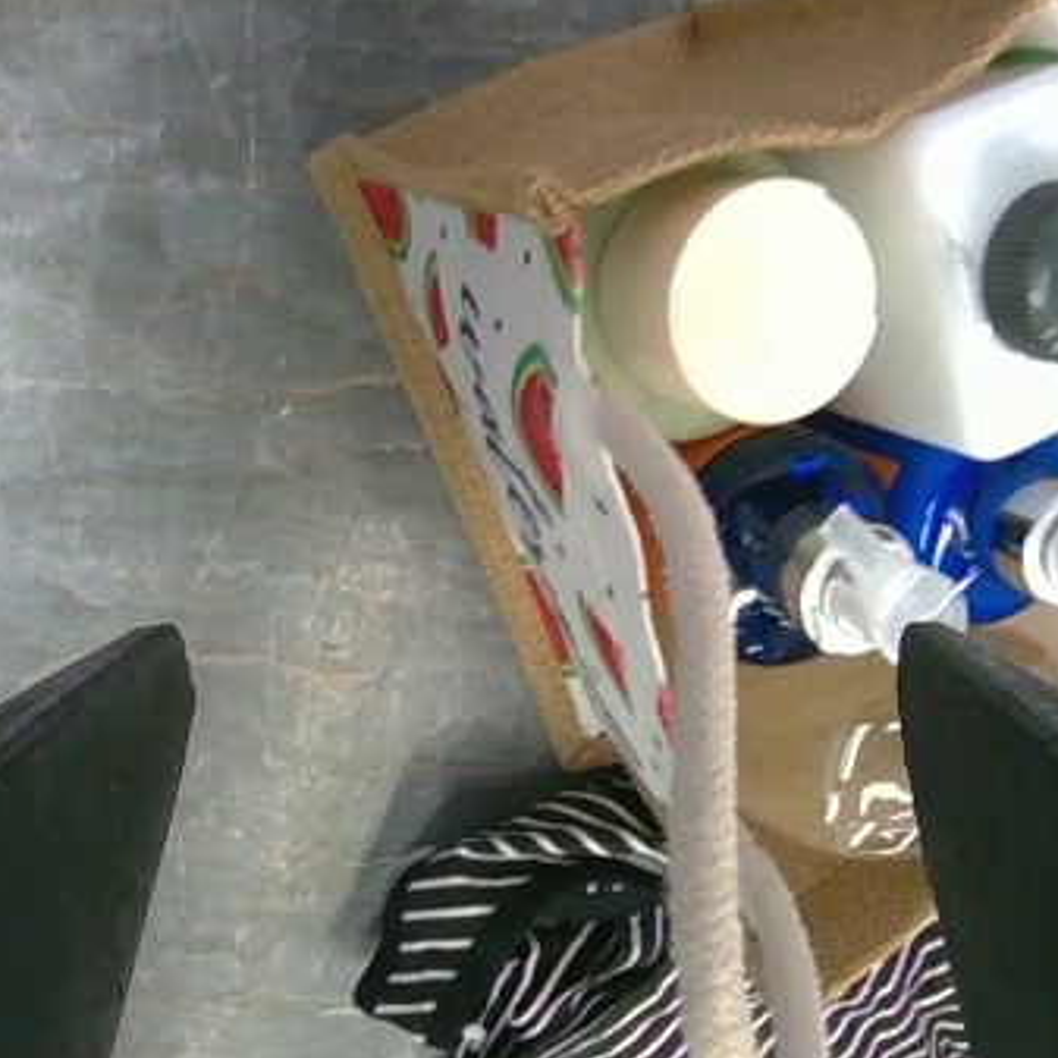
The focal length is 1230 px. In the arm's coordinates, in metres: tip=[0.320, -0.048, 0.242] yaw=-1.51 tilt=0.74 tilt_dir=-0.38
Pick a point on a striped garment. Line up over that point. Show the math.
Striped garment: pixel (525, 962)
Where the gripper would land: (256, 391)
Offset right in the picture ≈ 0.067 m
Offset up in the picture ≈ -0.179 m
Picture right, in the arm's axes = (cos(yaw), sin(yaw)) = (cos(-1.51), sin(-1.51)) = (0.061, -0.998)
Picture up, in the arm's axes = (-sin(yaw), cos(yaw)) = (0.998, 0.061)
Move = offset right × picture right + offset up × picture up = 0.067 × (0.061, -0.998) + (-0.179) × (0.998, 0.061) = (-0.175, -0.078) m
Goal = tip + move = (0.320, -0.048) + (-0.175, -0.078) = (0.145, -0.126) m
Length of the move = √((-0.175)² + (-0.078)²) = 0.192 m
Already lined up (within 0.02 m)? 0.192 ≥ 0.02, so no
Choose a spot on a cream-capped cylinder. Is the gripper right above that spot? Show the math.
Cream-capped cylinder: pixel (736, 287)
Where the gripper would land: (256, 391)
Offset right in the picture ≈ 0.067 m
Offset up in the picture ≈ 0.037 m
Picture right, in the arm's axes = (cos(yaw), sin(yaw)) = (cos(-1.51), sin(-1.51)) = (0.061, -0.998)
Picture up, in the arm's axes = (-sin(yaw), cos(yaw)) = (0.998, 0.061)
Move = offset right × picture right + offset up × picture up = 0.067 × (0.061, -0.998) + 0.037 × (0.998, 0.061) = (0.041, -0.065) m
Goal = tip + move = (0.320, -0.048) + (0.041, -0.065) = (0.361, -0.113) m
Length of the move = √(0.041² + (-0.065)²) = 0.077 m
Lined up (within 0.02 m)? 0.077 ≥ 0.02, so no
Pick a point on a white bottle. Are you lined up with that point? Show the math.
White bottle: pixel (1021, 262)
Where the gripper would land: (256, 391)
Offset right in the picture ≈ 0.119 m
Offset up in the picture ≈ 0.041 m
Picture right, in the arm's axes = (cos(yaw), sin(yaw)) = (cos(-1.51), sin(-1.51)) = (0.061, -0.998)
Picture up, in the arm's axes = (-sin(yaw), cos(yaw)) = (0.998, 0.061)
Move = offset right × picture right + offset up × picture up = 0.119 × (0.061, -0.998) + 0.041 × (0.998, 0.061) = (0.048, -0.116) m
Goal = tip + move = (0.320, -0.048) + (0.048, -0.116) = (0.368, -0.164) m
Length of the move = √(0.048² + (-0.116)²) = 0.126 m
Lined up (within 0.02 m)? 0.126 ≥ 0.02, so no
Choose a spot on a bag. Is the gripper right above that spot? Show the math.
Bag: pixel (685, 80)
Where the gripper would land: (256, 391)
Offset right in the picture ≈ 0.118 m
Offset up in the picture ≈ 0.087 m
Picture right, in the arm's axes = (cos(yaw), sin(yaw)) = (cos(-1.51), sin(-1.51)) = (0.061, -0.998)
Picture up, in the arm's axes = (-sin(yaw), cos(yaw)) = (0.998, 0.061)
Move = offset right × picture right + offset up × picture up = 0.118 × (0.061, -0.998) + 0.087 × (0.998, 0.061) = (0.094, -0.112) m
Goal = tip + move = (0.320, -0.048) + (0.094, -0.112) = (0.414, -0.160) m
Length of the move = √(0.094² + (-0.112)²) = 0.146 m
Lined up (within 0.02 m)? 0.146 ≥ 0.02, so no
